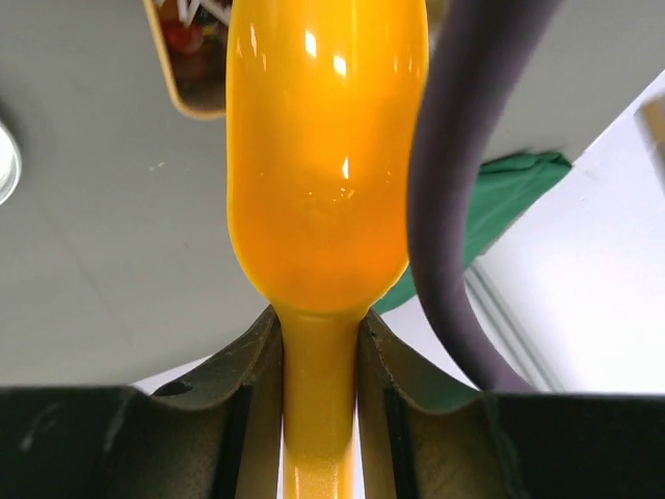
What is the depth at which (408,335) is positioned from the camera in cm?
61.5

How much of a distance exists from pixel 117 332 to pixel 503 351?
1.777 ft

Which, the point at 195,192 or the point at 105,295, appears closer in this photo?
the point at 195,192

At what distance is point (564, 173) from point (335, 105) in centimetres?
40.1

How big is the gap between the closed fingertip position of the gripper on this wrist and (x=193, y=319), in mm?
288

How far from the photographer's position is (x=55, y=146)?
0.595 ft

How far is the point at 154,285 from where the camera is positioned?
1.037 ft

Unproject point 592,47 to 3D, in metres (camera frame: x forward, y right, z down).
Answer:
(0.300, 0.194, -0.153)

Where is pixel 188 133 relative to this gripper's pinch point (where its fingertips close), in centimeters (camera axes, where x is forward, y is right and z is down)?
(5.9, -7.0, -8.2)

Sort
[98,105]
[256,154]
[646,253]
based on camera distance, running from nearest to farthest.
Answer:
[256,154] → [98,105] → [646,253]

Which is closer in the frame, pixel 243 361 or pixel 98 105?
pixel 243 361

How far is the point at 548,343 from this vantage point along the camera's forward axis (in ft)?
1.995

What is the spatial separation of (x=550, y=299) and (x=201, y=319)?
0.480m

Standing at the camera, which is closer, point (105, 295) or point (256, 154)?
point (256, 154)

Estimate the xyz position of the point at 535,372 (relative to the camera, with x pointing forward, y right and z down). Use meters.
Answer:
(0.610, 0.307, 0.181)

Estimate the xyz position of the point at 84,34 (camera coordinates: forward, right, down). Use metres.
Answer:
(0.150, -0.092, -0.081)

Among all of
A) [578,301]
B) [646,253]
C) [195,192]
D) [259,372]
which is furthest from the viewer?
[578,301]

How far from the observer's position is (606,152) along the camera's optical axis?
456 mm

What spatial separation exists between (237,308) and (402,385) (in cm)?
36.4

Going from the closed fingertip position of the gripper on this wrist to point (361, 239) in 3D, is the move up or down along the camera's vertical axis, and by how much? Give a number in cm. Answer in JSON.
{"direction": "up", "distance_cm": 2.4}

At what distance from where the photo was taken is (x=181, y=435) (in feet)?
0.149

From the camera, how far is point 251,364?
0.286 feet

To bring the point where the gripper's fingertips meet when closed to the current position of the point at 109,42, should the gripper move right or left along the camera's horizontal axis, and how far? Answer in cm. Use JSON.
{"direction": "left", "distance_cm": 8.2}

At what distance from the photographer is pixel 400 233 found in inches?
4.62

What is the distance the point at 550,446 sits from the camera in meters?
0.031

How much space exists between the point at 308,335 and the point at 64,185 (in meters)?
0.163

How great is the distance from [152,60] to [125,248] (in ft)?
0.447
